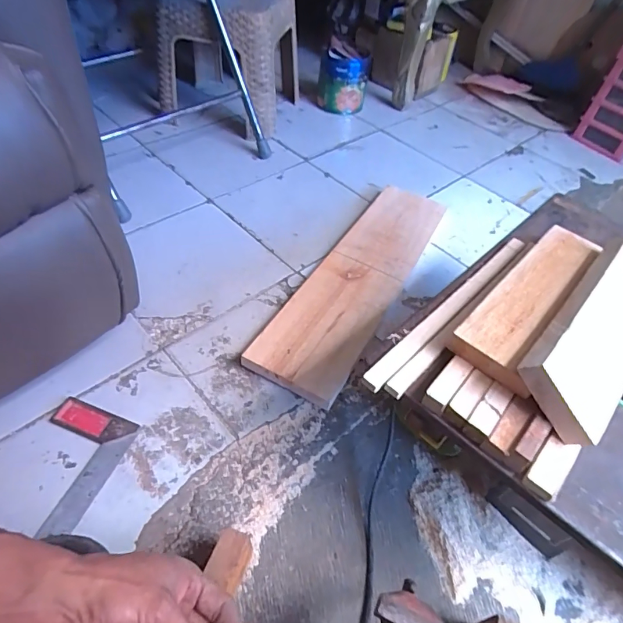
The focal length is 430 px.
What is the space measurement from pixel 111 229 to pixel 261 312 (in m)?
0.306

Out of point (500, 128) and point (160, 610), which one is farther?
point (500, 128)

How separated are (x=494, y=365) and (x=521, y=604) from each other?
33.3cm

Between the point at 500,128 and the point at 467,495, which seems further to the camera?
the point at 500,128

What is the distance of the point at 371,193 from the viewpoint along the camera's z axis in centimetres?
106.6

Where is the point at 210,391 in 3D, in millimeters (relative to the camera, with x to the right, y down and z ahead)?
(-157, 125, 664)

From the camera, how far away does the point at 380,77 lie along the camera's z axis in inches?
58.09

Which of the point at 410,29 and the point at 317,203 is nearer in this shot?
the point at 317,203

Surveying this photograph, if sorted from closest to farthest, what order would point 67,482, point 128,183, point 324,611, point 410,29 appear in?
point 324,611 < point 67,482 < point 128,183 < point 410,29

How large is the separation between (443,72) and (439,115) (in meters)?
0.240

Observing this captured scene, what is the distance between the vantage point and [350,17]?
5.182 feet

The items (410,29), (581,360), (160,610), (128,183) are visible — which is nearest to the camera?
(160,610)

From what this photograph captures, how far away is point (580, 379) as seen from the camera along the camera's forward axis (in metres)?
0.379

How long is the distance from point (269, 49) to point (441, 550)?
1086 millimetres

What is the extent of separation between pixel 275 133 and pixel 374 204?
16.01 inches

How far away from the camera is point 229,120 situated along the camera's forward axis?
121.9 centimetres

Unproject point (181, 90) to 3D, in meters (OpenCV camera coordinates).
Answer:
(-0.413, -0.701, 1.364)

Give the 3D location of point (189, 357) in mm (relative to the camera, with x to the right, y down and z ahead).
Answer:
(-198, 74, 696)

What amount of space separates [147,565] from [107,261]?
1.231ft

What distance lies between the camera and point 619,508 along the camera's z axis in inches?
14.40

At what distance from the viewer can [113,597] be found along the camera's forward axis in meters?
0.288

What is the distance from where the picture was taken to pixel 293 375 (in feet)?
2.155

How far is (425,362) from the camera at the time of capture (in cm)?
44.5
